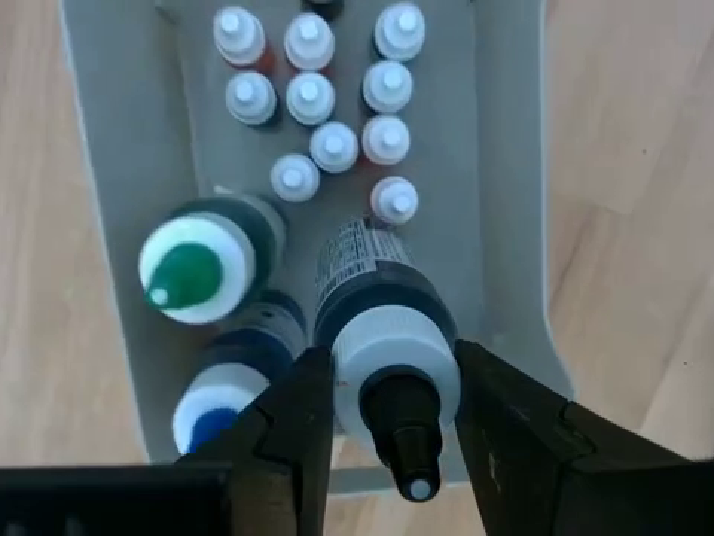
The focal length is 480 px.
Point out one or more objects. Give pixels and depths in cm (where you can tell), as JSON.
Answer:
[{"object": "dark-bodied food coloring bottle", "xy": [368, 283], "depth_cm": 11.3}, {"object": "clear tray", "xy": [139, 194]}, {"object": "green-topped bottle", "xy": [194, 271], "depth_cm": 11.3}]

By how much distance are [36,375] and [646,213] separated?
298 millimetres

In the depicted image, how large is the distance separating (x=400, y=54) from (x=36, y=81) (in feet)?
0.507

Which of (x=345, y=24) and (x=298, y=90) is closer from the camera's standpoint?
(x=298, y=90)

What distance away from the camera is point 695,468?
0.042 m

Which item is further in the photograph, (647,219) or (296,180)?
(647,219)

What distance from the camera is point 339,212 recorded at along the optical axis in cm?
21.5

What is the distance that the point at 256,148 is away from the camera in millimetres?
210

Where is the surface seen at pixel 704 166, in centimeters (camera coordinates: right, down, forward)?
(15.8, -4.6, 22.1)

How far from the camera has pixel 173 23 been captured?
0.198 metres

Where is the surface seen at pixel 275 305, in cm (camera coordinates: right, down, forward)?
(-3.3, 1.5, 19.5)

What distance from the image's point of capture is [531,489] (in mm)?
69

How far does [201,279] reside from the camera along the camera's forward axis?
113mm

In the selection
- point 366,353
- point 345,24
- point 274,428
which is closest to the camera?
point 274,428

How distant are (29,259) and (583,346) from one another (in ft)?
0.866

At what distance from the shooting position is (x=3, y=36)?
19.6 cm

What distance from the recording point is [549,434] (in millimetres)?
66

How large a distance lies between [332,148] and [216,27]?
57 mm
